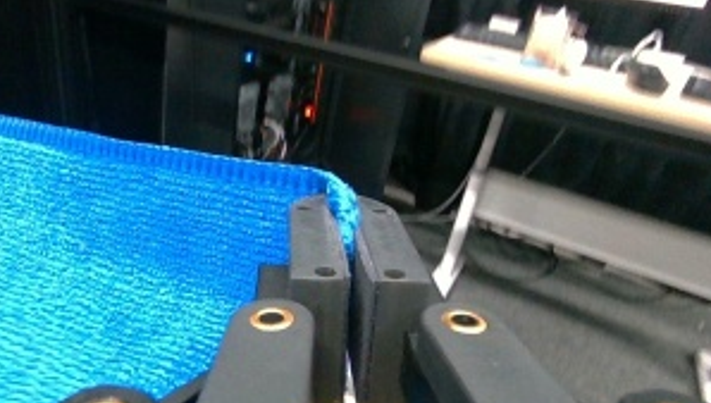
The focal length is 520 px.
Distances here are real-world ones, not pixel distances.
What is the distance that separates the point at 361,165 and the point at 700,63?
96.0 cm

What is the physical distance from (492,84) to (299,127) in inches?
45.47

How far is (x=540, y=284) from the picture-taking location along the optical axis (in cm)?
173.3

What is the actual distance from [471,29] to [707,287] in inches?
34.48

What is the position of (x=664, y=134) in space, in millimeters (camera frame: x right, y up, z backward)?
(449, 97, -820)

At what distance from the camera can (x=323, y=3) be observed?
6.050 feet

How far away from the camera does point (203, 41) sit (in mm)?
1286

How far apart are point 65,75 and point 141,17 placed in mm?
336

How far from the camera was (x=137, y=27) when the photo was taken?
1215mm

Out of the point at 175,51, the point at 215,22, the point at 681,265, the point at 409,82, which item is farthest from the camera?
the point at 681,265

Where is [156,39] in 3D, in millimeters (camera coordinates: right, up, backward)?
(-475, 387, -1200)

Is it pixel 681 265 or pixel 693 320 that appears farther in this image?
pixel 693 320

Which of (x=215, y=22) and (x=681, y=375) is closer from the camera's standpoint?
(x=215, y=22)

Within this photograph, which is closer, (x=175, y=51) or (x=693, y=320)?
(x=175, y=51)

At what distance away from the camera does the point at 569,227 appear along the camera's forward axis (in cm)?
147.3

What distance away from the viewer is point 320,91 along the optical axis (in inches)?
76.85

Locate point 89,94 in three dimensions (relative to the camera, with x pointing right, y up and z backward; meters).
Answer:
(-0.726, 0.294, -1.349)

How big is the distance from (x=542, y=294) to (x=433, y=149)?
0.61 meters

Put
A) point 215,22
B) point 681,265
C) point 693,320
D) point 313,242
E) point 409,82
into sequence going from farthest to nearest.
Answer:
point 693,320 > point 681,265 > point 215,22 > point 409,82 > point 313,242

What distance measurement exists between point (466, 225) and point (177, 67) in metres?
0.90

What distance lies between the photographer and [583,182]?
5.861 feet

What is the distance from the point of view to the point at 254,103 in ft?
5.63

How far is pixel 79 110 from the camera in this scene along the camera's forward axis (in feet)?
4.41
